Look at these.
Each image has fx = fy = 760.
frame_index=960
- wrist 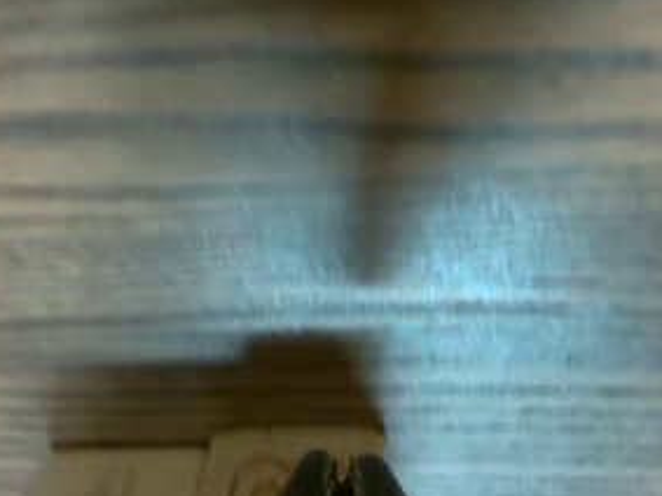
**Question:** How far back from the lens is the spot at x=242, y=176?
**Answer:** 10.3 cm

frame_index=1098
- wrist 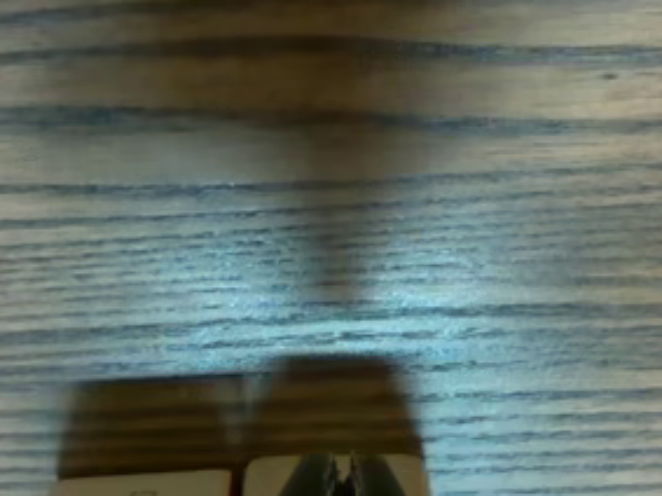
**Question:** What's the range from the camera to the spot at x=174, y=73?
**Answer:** 9.5 cm

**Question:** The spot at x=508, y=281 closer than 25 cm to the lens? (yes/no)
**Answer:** yes

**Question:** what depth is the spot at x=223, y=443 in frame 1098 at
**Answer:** 12.5 cm

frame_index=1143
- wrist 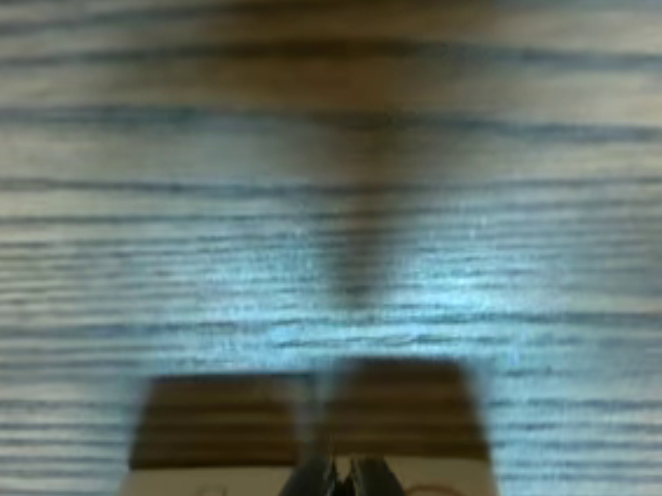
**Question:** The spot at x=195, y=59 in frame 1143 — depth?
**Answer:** 9.5 cm

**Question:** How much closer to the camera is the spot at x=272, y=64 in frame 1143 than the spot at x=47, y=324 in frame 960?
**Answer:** 2.7 cm

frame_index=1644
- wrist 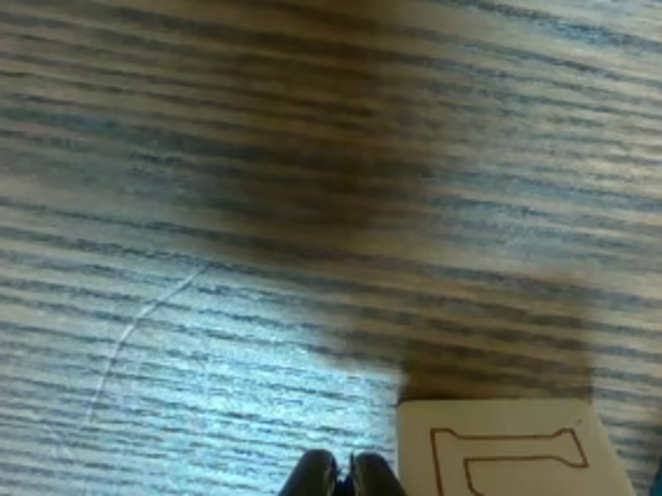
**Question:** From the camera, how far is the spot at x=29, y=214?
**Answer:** 10.4 cm

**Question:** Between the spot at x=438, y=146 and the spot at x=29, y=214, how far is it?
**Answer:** 5.6 cm

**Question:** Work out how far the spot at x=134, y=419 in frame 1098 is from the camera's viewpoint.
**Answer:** 12.3 cm

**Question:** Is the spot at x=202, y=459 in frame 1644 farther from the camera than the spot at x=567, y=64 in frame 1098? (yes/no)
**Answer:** yes

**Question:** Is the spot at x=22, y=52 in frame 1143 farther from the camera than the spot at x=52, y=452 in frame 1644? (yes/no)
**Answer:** no

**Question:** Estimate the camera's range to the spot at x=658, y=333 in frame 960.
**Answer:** 11.1 cm

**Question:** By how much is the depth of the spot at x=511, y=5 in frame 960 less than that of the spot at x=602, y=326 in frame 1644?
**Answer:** 2.1 cm

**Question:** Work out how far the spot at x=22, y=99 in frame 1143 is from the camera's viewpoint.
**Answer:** 9.9 cm

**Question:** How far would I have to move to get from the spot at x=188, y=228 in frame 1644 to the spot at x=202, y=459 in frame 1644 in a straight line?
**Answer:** 3.9 cm

